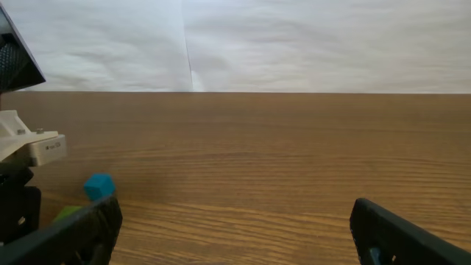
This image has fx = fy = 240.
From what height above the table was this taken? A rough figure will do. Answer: 10 inches.
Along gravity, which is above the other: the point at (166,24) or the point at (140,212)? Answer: The point at (166,24).
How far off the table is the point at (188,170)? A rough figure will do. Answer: 0 inches.
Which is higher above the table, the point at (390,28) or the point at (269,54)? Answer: The point at (390,28).
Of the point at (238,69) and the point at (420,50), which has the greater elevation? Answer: The point at (420,50).
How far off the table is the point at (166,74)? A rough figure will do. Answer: 2 inches.
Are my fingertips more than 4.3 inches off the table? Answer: Yes.
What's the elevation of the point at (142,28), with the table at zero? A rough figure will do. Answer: 7 inches.
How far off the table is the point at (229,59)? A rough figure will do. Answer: 3 inches.
